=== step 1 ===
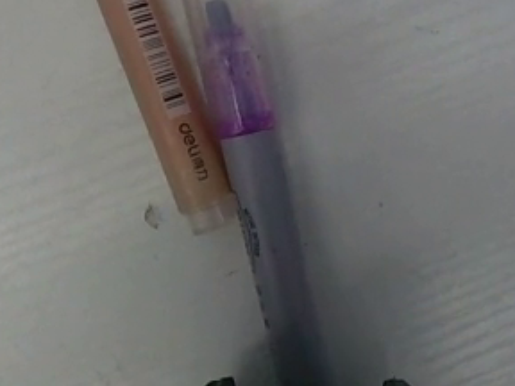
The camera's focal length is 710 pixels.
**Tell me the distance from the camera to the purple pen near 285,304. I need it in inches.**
~5.7 in

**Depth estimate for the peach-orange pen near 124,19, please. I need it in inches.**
~5.5 in

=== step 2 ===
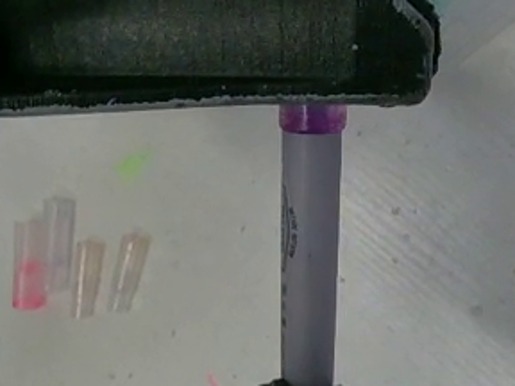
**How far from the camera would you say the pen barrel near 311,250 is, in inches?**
~5.0 in

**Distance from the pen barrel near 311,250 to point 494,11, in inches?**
~4.9 in

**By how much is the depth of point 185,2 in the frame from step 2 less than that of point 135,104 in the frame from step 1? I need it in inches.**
1.5 in

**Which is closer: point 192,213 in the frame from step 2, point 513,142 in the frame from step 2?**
point 513,142 in the frame from step 2

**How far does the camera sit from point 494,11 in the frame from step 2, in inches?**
~8.4 in

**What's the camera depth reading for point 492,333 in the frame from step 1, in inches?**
~5.8 in

